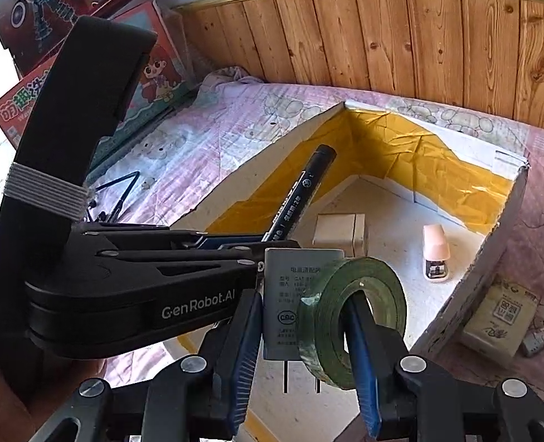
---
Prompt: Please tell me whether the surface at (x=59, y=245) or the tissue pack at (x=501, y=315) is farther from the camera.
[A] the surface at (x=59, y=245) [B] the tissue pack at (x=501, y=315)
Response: [B] the tissue pack at (x=501, y=315)

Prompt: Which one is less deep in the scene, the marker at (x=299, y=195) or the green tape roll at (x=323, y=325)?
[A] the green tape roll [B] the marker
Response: [A] the green tape roll

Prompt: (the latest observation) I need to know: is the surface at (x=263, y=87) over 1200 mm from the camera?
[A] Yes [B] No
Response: [B] No

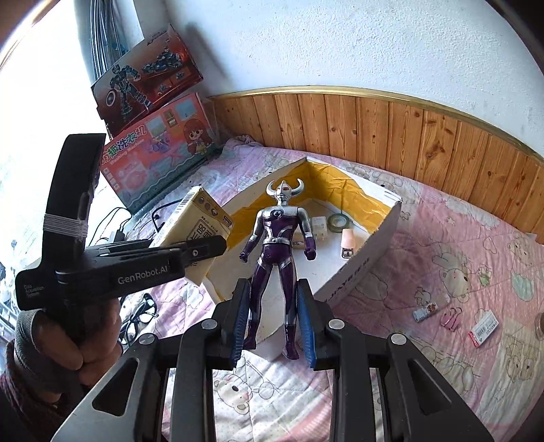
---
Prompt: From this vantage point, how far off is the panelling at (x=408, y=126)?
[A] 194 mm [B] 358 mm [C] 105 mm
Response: [B] 358 mm

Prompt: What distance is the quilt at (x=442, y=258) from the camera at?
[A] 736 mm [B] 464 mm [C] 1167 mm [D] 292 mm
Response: [D] 292 mm

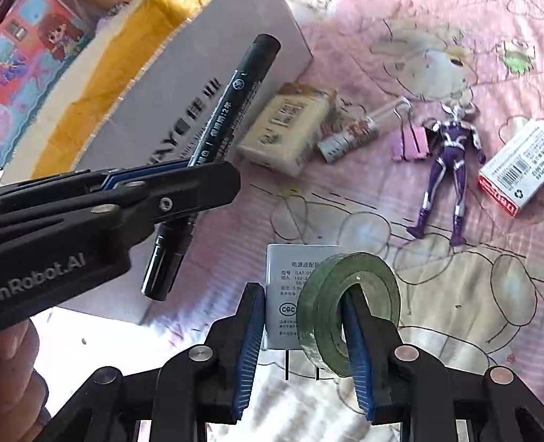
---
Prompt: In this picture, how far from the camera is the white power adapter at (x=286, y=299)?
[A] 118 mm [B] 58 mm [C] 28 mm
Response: [A] 118 mm

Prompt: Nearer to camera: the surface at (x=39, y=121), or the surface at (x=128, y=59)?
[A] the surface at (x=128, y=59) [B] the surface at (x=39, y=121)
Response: [B] the surface at (x=39, y=121)

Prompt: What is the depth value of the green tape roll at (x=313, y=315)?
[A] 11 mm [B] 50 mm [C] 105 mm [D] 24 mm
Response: [C] 105 mm

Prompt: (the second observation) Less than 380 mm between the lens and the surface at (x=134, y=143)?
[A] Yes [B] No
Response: [B] No

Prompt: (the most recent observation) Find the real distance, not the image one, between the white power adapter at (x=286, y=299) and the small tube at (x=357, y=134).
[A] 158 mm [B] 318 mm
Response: [A] 158 mm

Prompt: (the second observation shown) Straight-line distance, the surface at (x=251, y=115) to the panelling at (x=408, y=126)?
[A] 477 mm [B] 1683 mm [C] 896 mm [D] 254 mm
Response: [A] 477 mm

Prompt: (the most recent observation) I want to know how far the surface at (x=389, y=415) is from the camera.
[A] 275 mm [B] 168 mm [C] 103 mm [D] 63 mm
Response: [D] 63 mm

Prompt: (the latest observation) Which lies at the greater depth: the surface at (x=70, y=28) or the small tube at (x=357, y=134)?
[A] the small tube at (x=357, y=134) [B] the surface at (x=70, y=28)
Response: [B] the surface at (x=70, y=28)

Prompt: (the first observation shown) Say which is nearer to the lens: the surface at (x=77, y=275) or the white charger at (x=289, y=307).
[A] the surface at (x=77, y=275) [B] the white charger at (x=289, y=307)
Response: [A] the surface at (x=77, y=275)

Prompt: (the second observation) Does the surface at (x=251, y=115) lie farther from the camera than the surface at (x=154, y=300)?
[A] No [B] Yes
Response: [B] Yes

